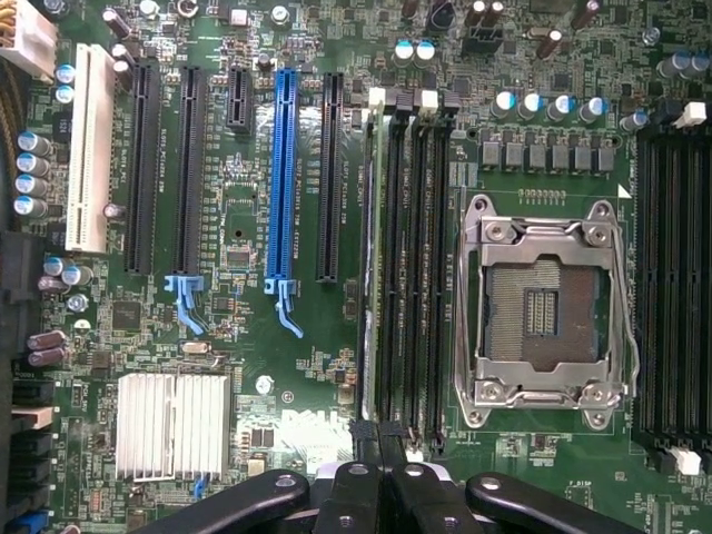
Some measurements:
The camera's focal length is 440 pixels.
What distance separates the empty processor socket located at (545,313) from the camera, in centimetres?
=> I'd say 19.6 centimetres.
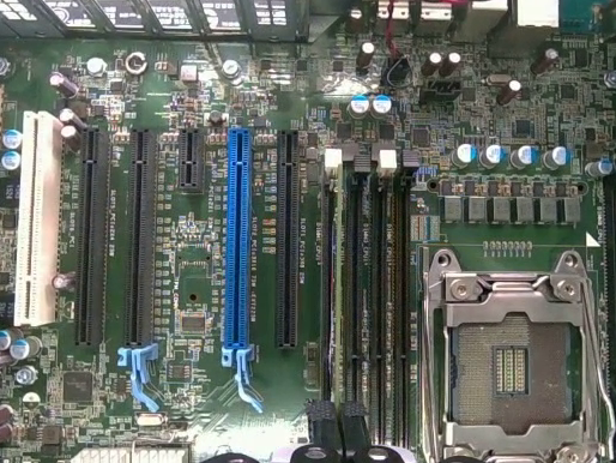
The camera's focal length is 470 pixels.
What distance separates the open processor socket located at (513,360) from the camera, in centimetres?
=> I'd say 20.0 centimetres.
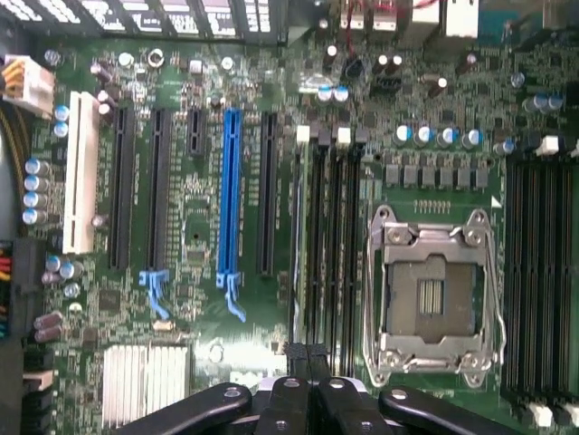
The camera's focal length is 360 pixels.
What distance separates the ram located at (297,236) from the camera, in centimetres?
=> I'd say 20.5 centimetres.
